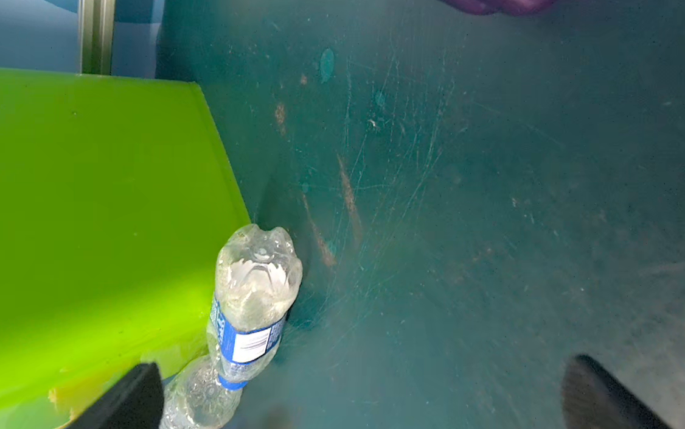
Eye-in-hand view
- Please identify which of point (160, 48) and point (326, 175) is nearest the camera. Use a full sentence.
- Weighing point (160, 48) against point (326, 175) for camera distance, the nearer is point (326, 175).
- I want to know how far point (97, 281) is from the camera. Use a full sentence.
- Looking through the camera, point (97, 281) is about 29.2 cm away.
- Which is farther away in this picture, point (470, 223) or point (372, 172)? Use a full sentence.
- When point (470, 223) and point (372, 172) are compared by camera distance, the farther is point (372, 172).
- What depth does the camera see point (623, 428) at? Use a full sentence.
- Relative to the camera, point (623, 428) sits at a depth of 7.8 cm.
- Give me the range from the camera to point (372, 348). Use a full sentence.
- Looking through the camera, point (372, 348) is about 27.3 cm away.
- For the log: distance between point (372, 172) and point (470, 223)? Use a full sentence.
- Point (372, 172) and point (470, 223) sit about 6.9 cm from each other.
